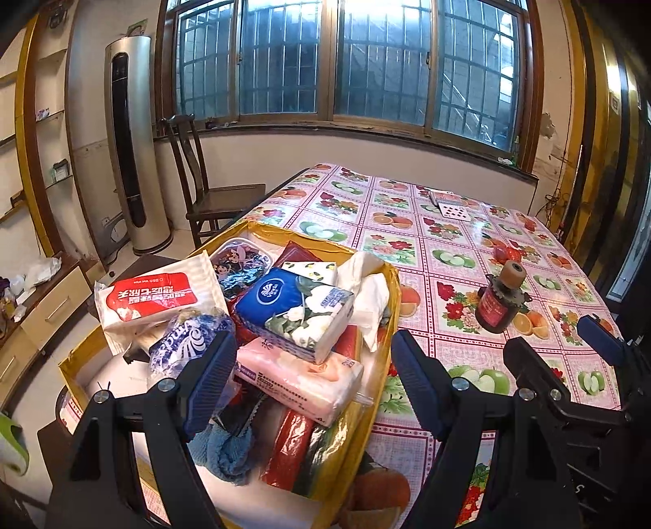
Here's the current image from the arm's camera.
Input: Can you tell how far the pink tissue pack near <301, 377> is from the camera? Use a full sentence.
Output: In this image, the depth of the pink tissue pack near <301, 377> is roughly 14.2 cm.
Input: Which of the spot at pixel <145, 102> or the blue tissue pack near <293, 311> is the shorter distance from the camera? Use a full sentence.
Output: Between the spot at pixel <145, 102> and the blue tissue pack near <293, 311>, the one that comes first in depth is the blue tissue pack near <293, 311>.
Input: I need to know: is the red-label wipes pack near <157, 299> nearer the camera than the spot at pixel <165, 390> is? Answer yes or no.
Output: no
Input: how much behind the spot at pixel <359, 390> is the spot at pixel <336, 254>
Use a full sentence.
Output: From the camera, the spot at pixel <336, 254> is more distant than the spot at pixel <359, 390> by 14.8 cm.
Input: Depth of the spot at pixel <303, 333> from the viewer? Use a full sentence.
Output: The range from the camera to the spot at pixel <303, 333> is 15.2 cm.
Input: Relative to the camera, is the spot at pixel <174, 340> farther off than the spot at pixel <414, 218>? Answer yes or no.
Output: no
